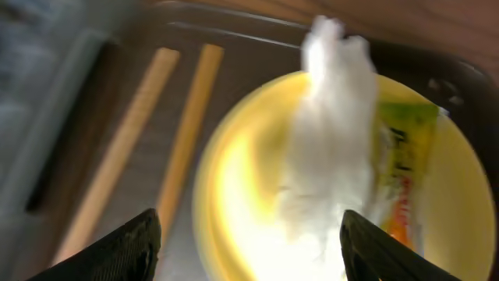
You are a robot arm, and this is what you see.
What's the approach-axis offset to the green-and-orange wrapper near (405, 172) from the fingertips? Tell me briefly. 3.0in along the approach axis.
What's the approach-axis offset to the white napkin near (327, 157) from the fingertips? Tell me briefly. 3.3in along the approach axis.
What's the approach-axis offset to the plate near (235, 204) from the fingertips? Tell me briefly. 2.8in along the approach axis.
Identify whether the white napkin near (327, 157) is left or right of the gripper in the image. Tell me briefly. Easy: right.
How far must I translate sideways so my jaws align with the green-and-orange wrapper near (405, 172)? Tell me briefly. Approximately 4.3in right.
Which way, and how far, should the hand shift sideways to be centered on the plate near (235, 204)? Tell me briefly. Looks like 0.4in left.
